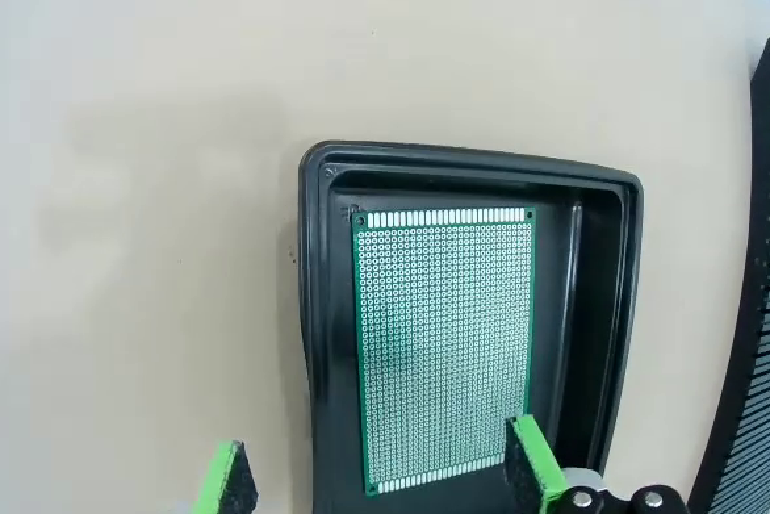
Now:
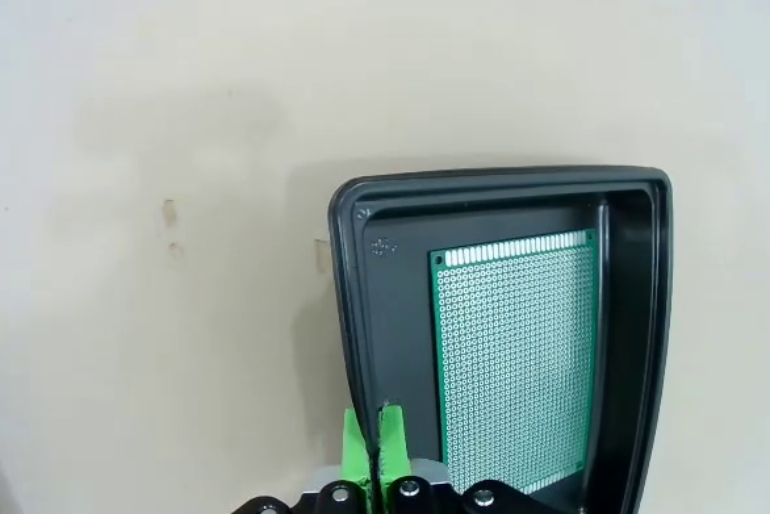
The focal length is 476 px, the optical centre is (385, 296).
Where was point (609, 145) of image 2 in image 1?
[34, 38]
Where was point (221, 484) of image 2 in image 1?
out of view
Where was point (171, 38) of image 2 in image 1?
out of view
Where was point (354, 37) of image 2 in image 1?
out of view
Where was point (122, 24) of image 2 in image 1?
out of view
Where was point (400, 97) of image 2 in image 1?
out of view
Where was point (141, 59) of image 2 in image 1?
out of view
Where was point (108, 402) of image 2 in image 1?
out of view
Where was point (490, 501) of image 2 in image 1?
on the gripper
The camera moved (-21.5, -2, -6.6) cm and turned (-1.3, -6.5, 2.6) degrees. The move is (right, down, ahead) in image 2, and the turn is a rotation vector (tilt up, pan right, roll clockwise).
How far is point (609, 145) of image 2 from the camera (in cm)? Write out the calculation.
Same point in image 1: (34, 38)
Lens distortion: too large to triangulate
Depth by eye ≈ 19.2 cm
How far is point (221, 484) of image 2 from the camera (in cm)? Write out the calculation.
Same point in image 1: out of view, so can't triangulate
Depth by eye ≈ 18.0 cm
